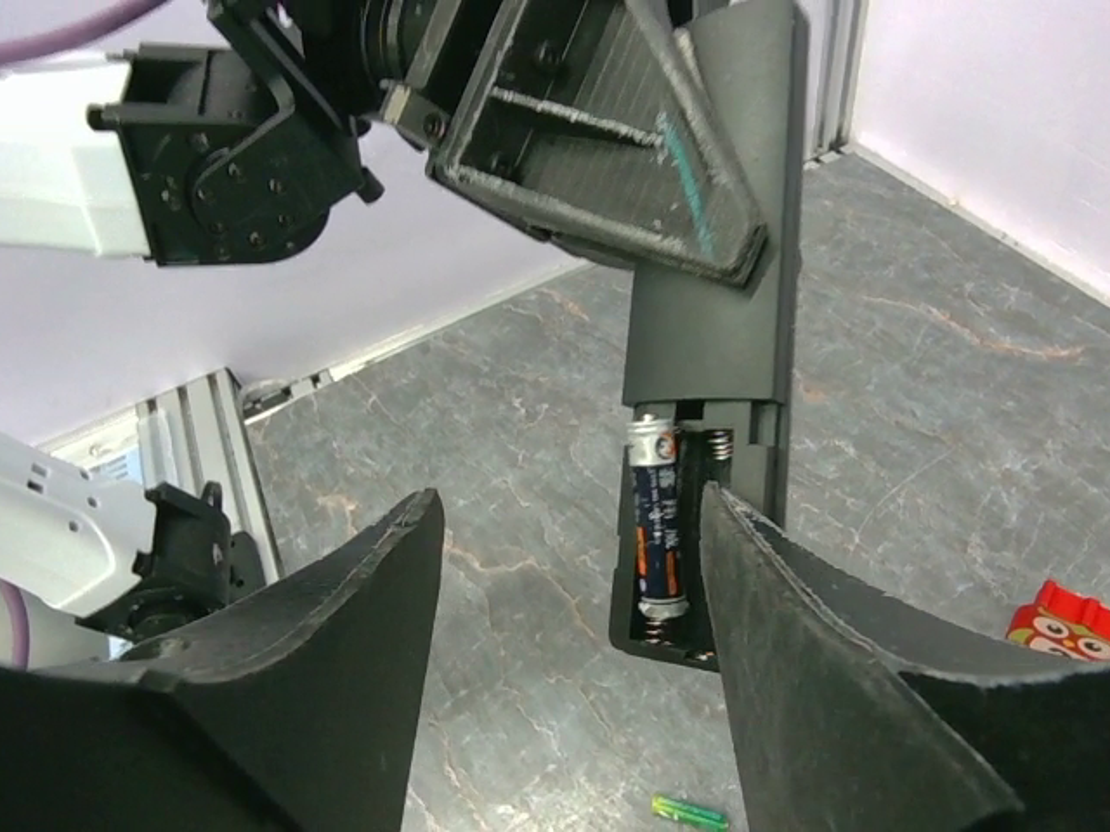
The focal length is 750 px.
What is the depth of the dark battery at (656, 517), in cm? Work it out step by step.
Physical span ≈ 4.2 cm
Opposite edges: (650, 418), (664, 620)
Span in pixels = √((664 - 650)² + (620 - 418)²) = 202 px
Depth = focal length × physical span / span in pixels = 750 × 4.2 / 202 = 15.6 cm
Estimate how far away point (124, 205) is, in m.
0.261
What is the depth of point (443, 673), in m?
0.505
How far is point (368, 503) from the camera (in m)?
0.607
